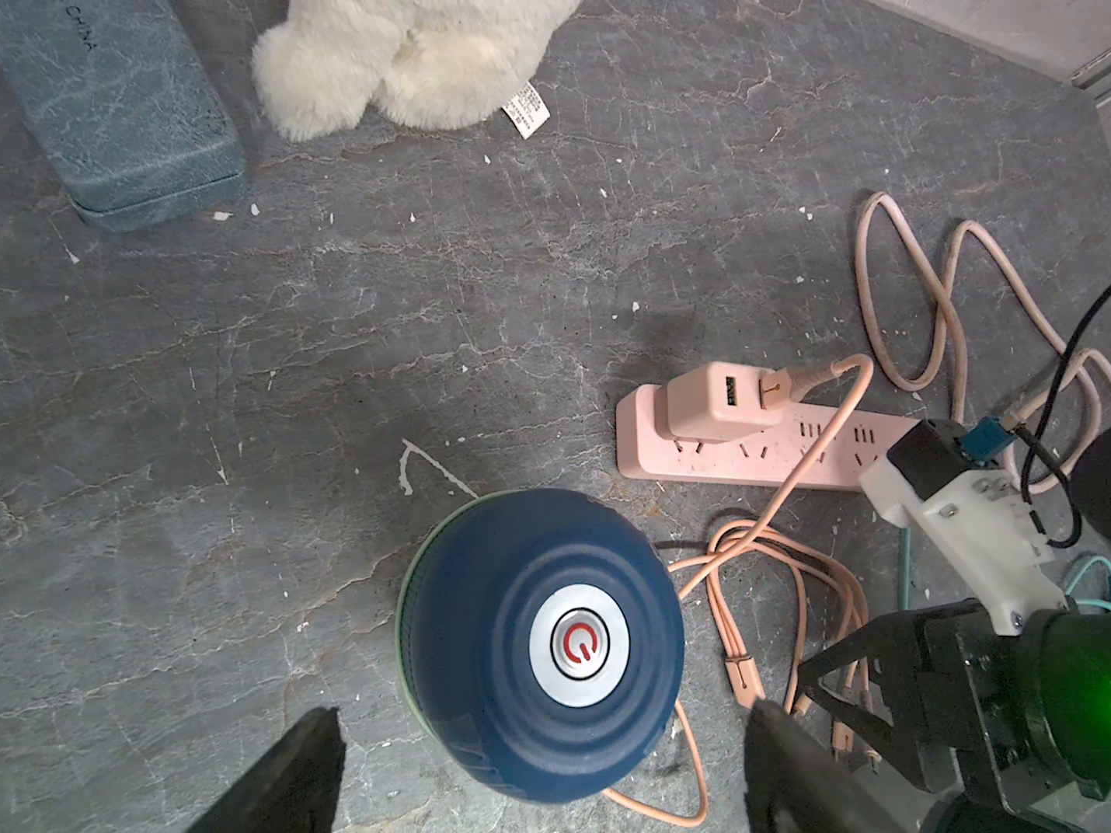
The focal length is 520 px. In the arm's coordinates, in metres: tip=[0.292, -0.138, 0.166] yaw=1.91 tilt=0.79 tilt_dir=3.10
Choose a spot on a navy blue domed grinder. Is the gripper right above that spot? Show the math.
Navy blue domed grinder: at (502, 583)
Going straight down, the gripper lands at: (486, 699)
Error right in the image ≈ 0.003 m
Error up in the image ≈ 0.027 m
Image right, in the arm's axes = (cos(yaw), sin(yaw)) = (cos(1.91), sin(1.91)) = (-0.333, 0.943)
Image up, in the arm's axes = (-sin(yaw), cos(yaw)) = (-0.943, -0.333)
Move = error right · image right + error up · image up = 0.003 · (-0.333, 0.943) + 0.027 · (-0.943, -0.333) = (-0.026, -0.006) m
New position = tip + move = (0.292, -0.138) + (-0.026, -0.006) = (0.266, -0.144) m
Distance to move = √((-0.026)² + (-0.006)²) = 0.027 m
Lined up (within 0.02 m)? 0.027 ≥ 0.02, so no
